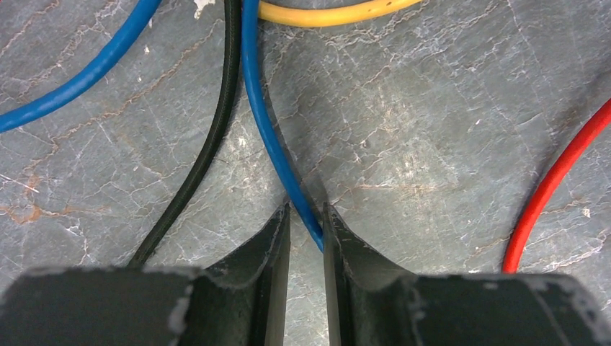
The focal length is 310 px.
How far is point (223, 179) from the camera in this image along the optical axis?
14.8 cm

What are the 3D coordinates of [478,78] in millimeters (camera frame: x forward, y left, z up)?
(131, -71, 40)

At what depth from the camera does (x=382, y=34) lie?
0.13 metres

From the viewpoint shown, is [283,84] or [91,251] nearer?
[283,84]

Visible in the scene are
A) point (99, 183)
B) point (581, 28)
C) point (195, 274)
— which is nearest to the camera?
point (195, 274)

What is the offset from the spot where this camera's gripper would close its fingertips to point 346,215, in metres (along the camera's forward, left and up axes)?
(0.004, -0.019, -0.002)

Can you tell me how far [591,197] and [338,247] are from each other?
0.14 metres

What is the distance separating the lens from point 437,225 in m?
0.15

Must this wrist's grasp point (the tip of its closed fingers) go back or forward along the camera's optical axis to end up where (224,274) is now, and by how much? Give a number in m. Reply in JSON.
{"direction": "back", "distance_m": 0.077}

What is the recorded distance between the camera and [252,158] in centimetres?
14.4

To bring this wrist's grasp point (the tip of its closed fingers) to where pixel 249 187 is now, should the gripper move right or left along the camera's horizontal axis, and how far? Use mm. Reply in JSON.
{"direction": "left", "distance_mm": 27}

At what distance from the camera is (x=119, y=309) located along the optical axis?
3.1 cm

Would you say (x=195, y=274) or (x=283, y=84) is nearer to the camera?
(x=195, y=274)

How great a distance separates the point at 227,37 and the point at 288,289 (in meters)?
0.13

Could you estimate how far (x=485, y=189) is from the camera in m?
0.15

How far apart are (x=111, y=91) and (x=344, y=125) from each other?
0.10m

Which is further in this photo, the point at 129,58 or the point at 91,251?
the point at 91,251

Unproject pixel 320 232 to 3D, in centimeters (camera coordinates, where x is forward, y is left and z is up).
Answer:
(15.2, -0.5, -2.8)

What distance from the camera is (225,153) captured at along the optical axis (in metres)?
0.14

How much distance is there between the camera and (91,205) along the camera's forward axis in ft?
0.50

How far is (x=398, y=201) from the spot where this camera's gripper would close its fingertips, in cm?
4.5

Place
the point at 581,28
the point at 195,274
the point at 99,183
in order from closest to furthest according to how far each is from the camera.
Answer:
1. the point at 195,274
2. the point at 581,28
3. the point at 99,183

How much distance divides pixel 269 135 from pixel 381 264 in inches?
3.04

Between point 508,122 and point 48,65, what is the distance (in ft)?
0.66

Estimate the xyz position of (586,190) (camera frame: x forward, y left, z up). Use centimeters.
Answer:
(14.7, -13.1, -0.8)

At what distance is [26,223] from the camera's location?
157mm

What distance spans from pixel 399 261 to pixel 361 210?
0.04m
